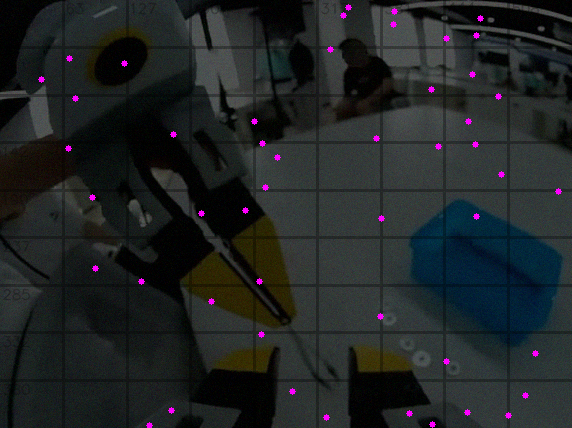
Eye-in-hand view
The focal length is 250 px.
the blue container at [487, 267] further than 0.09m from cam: Yes.
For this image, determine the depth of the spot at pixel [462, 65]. Depth: 3.815m.
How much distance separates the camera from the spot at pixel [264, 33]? 1.509m.
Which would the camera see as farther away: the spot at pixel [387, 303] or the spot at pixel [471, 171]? the spot at pixel [471, 171]
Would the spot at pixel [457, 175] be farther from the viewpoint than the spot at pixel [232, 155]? Yes.
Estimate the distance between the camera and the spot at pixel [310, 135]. Roughly 0.773m from the viewpoint.
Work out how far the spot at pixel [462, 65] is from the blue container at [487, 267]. It's about 6.142m.
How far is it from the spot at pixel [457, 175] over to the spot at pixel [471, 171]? Around 0.046m.
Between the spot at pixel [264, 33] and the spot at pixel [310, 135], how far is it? Straight line: 1.346m.
